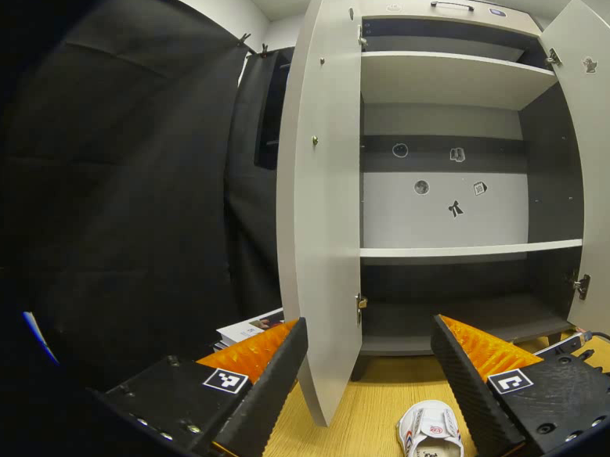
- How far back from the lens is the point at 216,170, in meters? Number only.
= 0.880
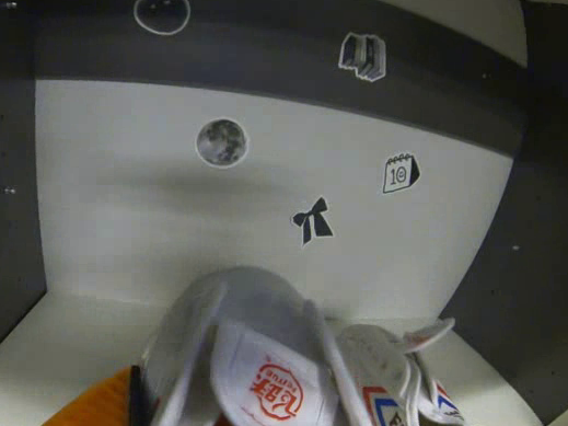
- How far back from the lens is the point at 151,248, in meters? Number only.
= 0.308
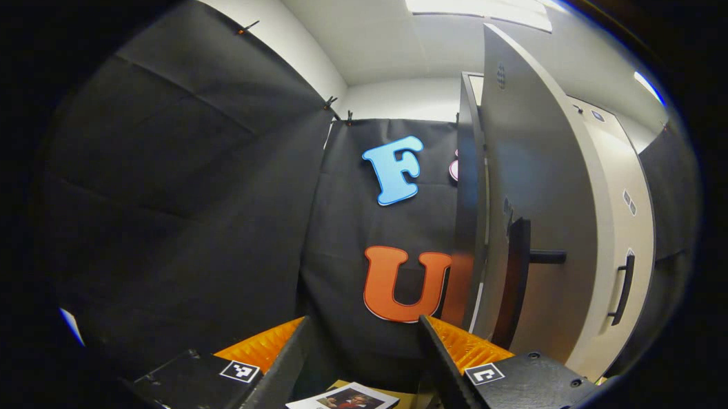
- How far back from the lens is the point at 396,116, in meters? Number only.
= 1.575
